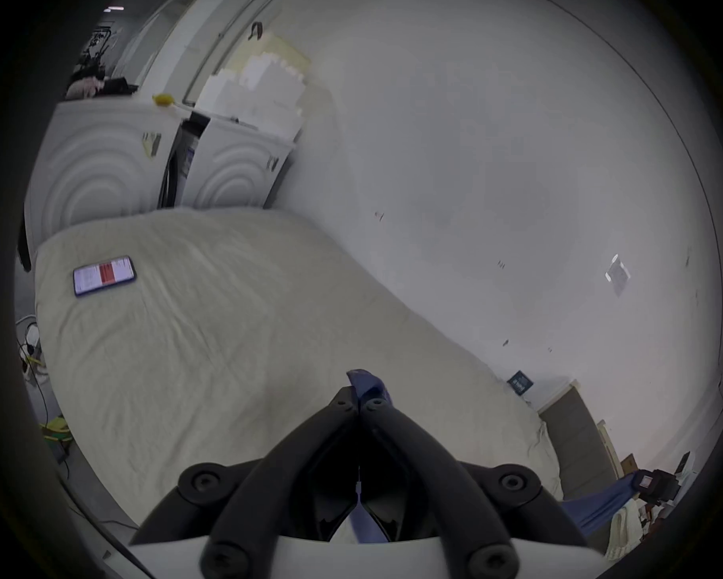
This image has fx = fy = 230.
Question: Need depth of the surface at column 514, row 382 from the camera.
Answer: 1.104 m.

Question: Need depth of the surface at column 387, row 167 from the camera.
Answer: 1.027 m.

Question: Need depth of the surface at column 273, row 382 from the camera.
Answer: 0.397 m.

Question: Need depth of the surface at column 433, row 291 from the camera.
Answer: 1.132 m.

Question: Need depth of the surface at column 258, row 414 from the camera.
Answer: 0.330 m.

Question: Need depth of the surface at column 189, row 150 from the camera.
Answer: 0.567 m.

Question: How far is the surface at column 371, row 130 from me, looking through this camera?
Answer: 0.991 m.

